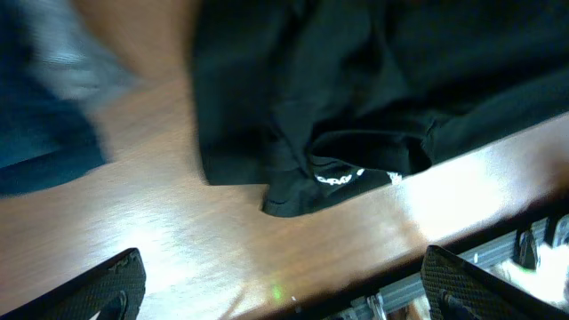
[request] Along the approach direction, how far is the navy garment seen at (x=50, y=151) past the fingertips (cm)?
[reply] The navy garment seen at (x=50, y=151) is 8.1 cm ahead.
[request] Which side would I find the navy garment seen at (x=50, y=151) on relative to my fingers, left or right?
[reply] Should be left.
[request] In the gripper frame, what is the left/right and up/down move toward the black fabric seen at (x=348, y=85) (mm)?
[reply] To center the black fabric seen at (x=348, y=85) on the tool axis, the gripper moves 51 mm to the right and 25 mm up.
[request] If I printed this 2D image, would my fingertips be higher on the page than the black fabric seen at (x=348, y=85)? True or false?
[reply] False.
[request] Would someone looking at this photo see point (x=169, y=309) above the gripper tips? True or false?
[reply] False.
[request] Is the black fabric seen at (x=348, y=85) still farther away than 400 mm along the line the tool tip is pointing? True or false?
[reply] False.
